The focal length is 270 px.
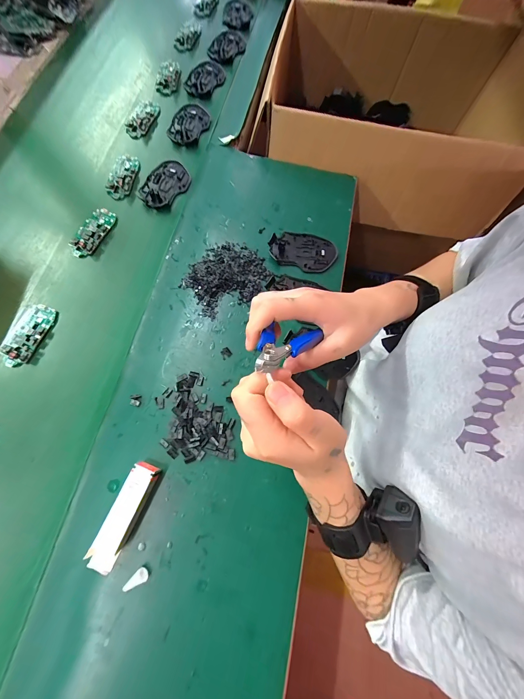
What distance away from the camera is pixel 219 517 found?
34.3 cm

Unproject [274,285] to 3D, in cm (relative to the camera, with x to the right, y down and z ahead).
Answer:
(2.1, -10.6, 44.2)

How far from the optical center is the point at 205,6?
2.138ft

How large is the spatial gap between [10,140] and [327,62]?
0.75 meters

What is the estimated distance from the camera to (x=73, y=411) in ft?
1.27

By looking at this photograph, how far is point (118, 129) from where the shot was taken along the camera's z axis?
1.762 ft

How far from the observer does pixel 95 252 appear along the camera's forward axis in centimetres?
45.4

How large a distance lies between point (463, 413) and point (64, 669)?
1.579ft

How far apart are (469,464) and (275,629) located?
0.29 m

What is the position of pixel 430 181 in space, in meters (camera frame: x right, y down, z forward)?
(0.321, -0.320, 0.510)

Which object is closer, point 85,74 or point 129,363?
point 129,363

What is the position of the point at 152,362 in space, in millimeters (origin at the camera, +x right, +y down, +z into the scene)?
(-162, 19, 394)

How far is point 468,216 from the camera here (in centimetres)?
58.4

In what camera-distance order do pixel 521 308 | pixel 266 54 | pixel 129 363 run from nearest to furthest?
pixel 521 308 < pixel 129 363 < pixel 266 54

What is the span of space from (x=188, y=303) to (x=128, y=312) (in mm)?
113

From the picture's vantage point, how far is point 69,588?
1.015ft

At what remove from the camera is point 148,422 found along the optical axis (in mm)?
370

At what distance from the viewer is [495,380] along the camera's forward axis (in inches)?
7.76

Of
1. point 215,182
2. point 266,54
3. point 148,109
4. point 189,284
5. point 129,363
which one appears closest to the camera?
point 129,363

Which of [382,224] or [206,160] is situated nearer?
[206,160]

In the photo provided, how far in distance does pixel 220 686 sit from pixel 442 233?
863 mm

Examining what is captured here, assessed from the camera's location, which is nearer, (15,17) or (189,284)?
(189,284)

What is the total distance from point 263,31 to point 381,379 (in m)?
0.86
